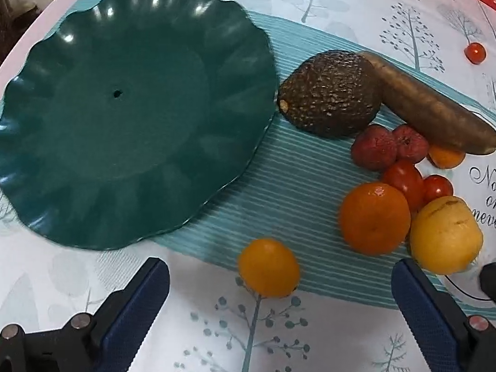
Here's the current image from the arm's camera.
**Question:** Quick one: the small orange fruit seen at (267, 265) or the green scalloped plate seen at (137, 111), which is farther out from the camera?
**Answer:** the green scalloped plate

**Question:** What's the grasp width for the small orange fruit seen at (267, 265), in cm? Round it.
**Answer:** 4 centimeters

